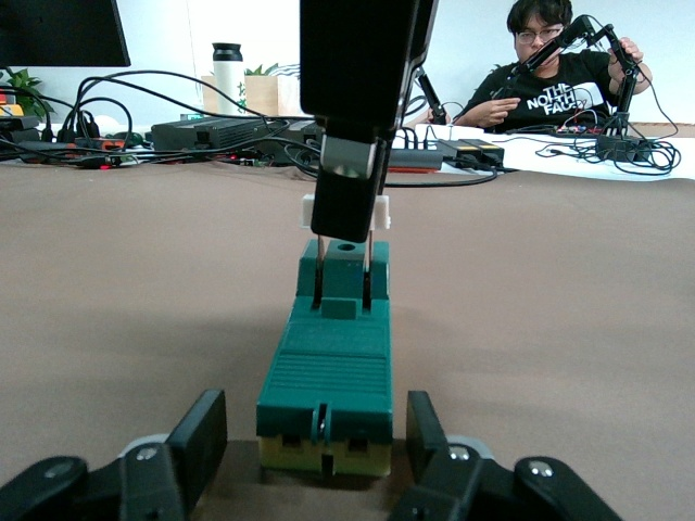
Taking depth into account, pixel <65, 376> and pixel <303, 265> are 12 centimeters apart.
The distance from the camera to pixel <576, 302> is 25 centimeters.
Comparing how far pixel <505, 337> and pixel <65, 376> are from the camera, the farther is pixel <505, 337>.
Pixel <161, 477> lies at a distance from pixel <506, 187> of about 52 centimeters.
Pixel <197, 382> appears at a camera distance of 18 centimeters.
For pixel <303, 265> versus pixel <161, 477>, closer to the camera is pixel <161, 477>.
